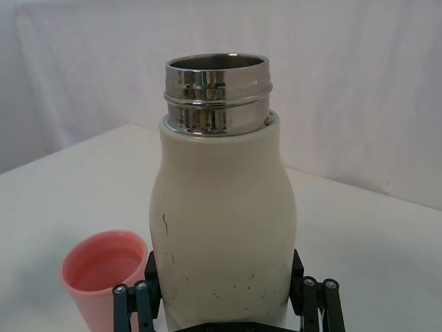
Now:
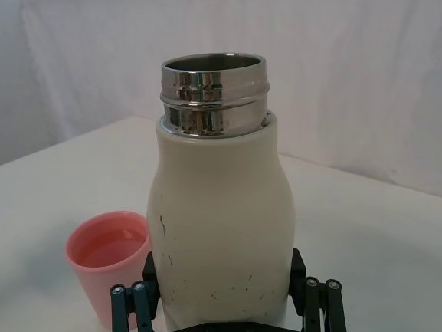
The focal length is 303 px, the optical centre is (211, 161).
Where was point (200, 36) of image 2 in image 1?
[195, 47]
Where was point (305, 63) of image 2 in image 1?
[300, 75]
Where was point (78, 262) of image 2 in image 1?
[73, 285]
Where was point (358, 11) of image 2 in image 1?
[352, 27]
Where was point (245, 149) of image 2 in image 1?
moved
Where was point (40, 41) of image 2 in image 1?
[35, 48]
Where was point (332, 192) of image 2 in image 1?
[327, 204]
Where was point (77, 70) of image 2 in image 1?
[73, 77]
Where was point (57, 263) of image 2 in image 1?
[53, 280]
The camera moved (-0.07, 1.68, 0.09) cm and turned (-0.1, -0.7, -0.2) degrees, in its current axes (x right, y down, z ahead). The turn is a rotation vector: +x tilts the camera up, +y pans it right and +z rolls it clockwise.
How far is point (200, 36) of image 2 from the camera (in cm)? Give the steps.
Same point in image 1: (195, 47)
Lens distortion: small
With the camera's turn undone = (195, 47) rotated by (0.1, 0.7, 0.2) degrees = (199, 46)
Parallax in y = 46 - 36 = 10 px
Pixels from centre = 46 - 161 = -115 px
Depth = (focal length * move down - pixels from centre * move ahead) / parallax = (303 * 1.68 - (-115) * 0.09) / 10 = (509.04 - (-10.35)) / 10 = 519.39 / 10 = 51.9 cm
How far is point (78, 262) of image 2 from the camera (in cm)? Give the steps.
Same point in image 1: (73, 285)
Lens distortion: small
With the camera's turn undone = (73, 285) rotated by (0.1, 0.7, 0.2) degrees = (77, 283)
Parallax in y = 283 - 262 = 21 px
Pixels from centre = 283 - 161 = 122 px
Depth = (focal length * move down - pixels from centre * move ahead) / parallax = (303 * 1.68 - 122 * 0.09) / 21 = (509.04 - 10.98) / 21 = 498.06 / 21 = 23.7 cm
